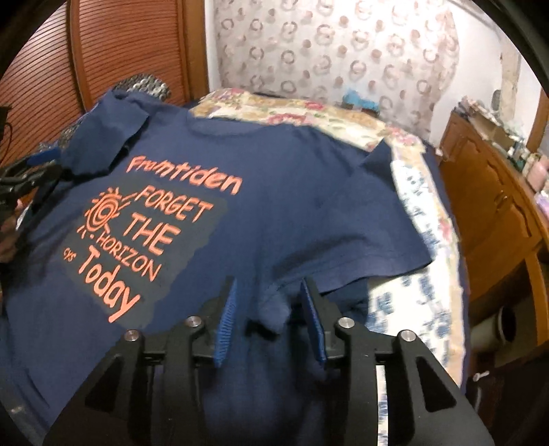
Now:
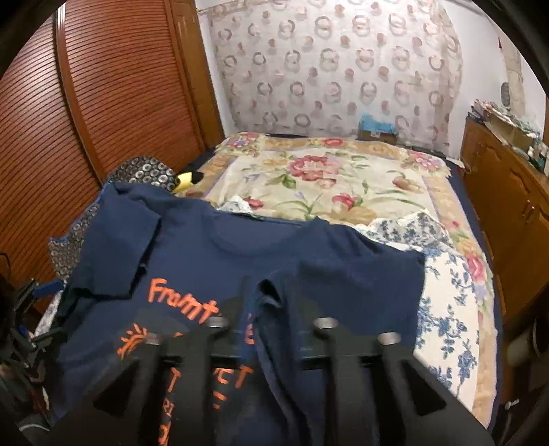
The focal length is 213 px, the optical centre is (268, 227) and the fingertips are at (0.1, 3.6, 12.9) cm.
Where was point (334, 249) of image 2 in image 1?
[306, 144]
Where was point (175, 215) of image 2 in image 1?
[162, 116]
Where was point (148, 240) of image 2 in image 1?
[135, 130]
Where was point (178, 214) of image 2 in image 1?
[165, 116]
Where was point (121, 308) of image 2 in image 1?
[98, 183]
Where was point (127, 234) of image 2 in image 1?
[118, 124]
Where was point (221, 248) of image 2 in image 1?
[201, 133]
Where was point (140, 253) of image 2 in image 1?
[126, 136]
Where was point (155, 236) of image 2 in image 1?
[142, 130]
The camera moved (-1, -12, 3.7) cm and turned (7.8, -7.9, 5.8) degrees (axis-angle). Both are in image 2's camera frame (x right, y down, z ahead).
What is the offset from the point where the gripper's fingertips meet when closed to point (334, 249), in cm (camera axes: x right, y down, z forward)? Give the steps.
Match in image 1: (306, 144)
Lens distortion: too large to triangulate
Depth ≈ 24.3 cm
Right of the camera ≈ 7.8 cm
Down from the camera ≈ 2.7 cm
From the fingertips = (right, down, depth) − fingertips = (7.8, 2.7, 24.3) − (0.1, 3.6, 12.9) = (7.7, -0.9, 11.4) cm
Between the fingers? no
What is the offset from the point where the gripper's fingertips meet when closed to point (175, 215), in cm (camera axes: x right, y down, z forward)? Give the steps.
Match in image 1: (162, 116)
Lens distortion: too large to triangulate
Depth ≈ 33.2 cm
Right of the camera ≈ -15.6 cm
Down from the camera ≈ -2.0 cm
From the fingertips = (right, down, depth) − fingertips = (-15.6, -2.0, 33.2) − (0.1, 3.6, 12.9) = (-15.7, -5.6, 20.3) cm
Between the fingers? no
